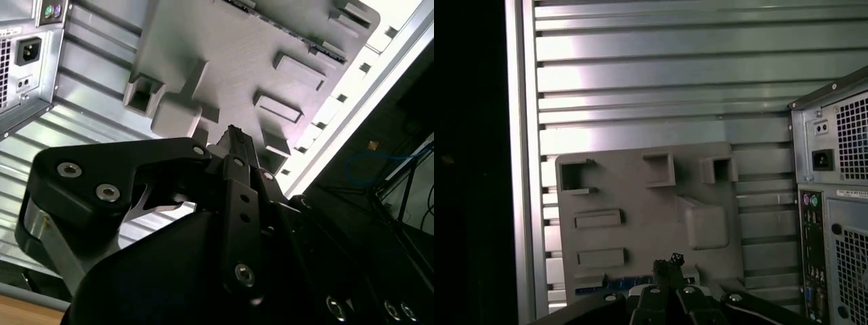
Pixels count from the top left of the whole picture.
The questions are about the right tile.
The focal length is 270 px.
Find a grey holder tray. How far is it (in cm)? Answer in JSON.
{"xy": [638, 203], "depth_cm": 32.6}
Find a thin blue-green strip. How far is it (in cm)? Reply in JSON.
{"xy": [628, 282], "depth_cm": 31.3}
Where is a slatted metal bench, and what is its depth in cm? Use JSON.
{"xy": [657, 89], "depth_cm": 33.8}
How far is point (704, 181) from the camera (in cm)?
31.9
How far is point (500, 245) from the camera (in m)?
1.096
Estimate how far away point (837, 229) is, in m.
0.261
